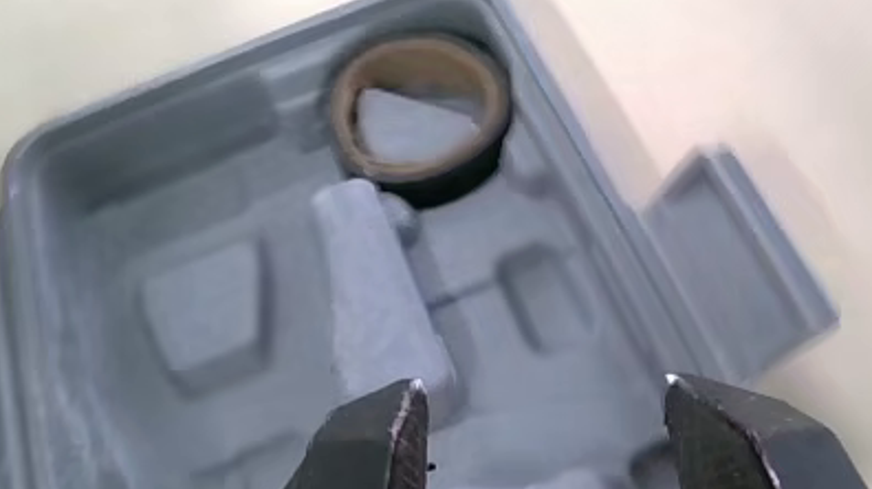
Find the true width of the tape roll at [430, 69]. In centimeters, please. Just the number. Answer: 4
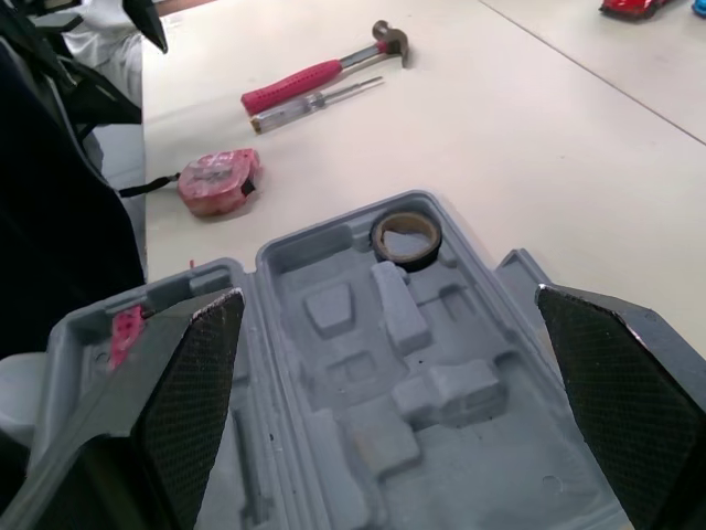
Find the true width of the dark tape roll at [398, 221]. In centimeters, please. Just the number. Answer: 4
